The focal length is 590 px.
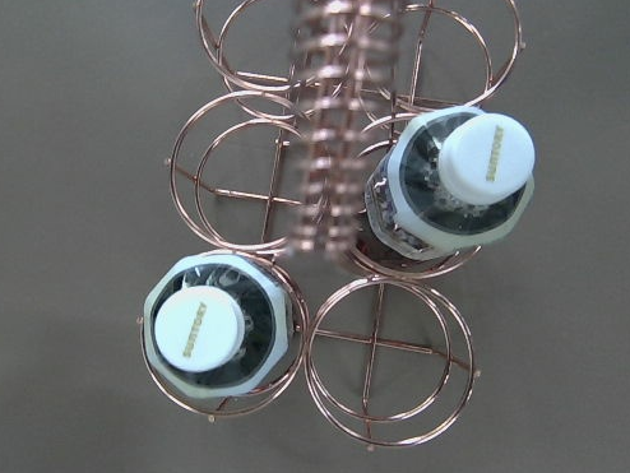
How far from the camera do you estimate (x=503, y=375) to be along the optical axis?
1.330 ft

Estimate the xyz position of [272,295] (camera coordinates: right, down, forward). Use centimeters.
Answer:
(-2.0, 2.7, 27.2)

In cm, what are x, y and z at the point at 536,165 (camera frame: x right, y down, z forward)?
(15.2, -4.9, 41.6)

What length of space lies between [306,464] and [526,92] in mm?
299

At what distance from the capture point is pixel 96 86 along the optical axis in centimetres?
43.4

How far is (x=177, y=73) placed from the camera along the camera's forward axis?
43.3cm

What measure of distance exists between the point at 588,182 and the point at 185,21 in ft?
1.015

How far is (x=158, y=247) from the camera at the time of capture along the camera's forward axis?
0.422m

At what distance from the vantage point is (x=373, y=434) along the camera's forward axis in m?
0.406

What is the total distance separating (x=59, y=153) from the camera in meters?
0.431

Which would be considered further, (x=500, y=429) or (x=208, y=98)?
(x=208, y=98)

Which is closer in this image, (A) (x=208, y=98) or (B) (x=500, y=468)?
(B) (x=500, y=468)

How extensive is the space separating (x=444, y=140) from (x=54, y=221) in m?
0.306

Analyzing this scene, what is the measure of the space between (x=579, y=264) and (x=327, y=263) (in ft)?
0.560

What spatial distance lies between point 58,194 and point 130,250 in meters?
0.070

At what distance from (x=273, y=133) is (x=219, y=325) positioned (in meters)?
0.215

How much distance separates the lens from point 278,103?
1.384ft

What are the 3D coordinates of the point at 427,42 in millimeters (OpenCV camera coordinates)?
(80, -139, 428)

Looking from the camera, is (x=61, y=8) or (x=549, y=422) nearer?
(x=549, y=422)

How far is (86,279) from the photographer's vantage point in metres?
0.423

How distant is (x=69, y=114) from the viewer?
0.433 meters
